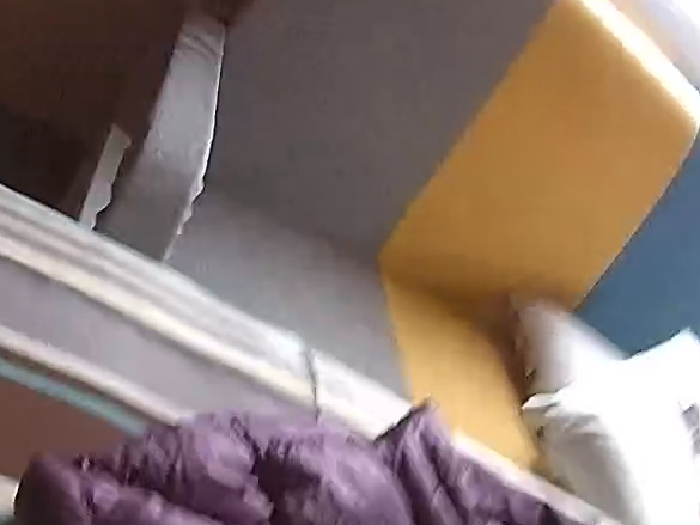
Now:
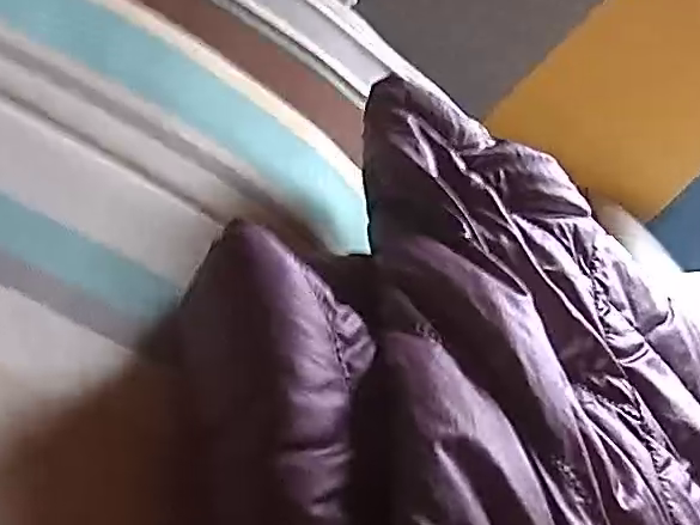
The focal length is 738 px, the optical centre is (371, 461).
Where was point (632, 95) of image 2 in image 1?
[539, 181]
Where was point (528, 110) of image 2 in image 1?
[432, 218]
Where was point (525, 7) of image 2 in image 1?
[414, 113]
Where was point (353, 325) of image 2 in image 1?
out of view
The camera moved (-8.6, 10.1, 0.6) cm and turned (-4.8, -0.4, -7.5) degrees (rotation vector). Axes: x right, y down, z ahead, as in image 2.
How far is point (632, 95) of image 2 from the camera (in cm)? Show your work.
In image 1: (539, 181)
Lens distortion: too large to triangulate
Depth by eye ≈ 100.1 cm
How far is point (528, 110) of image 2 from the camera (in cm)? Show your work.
In image 1: (432, 218)
Lens distortion: too large to triangulate
Depth by eye ≈ 100.2 cm
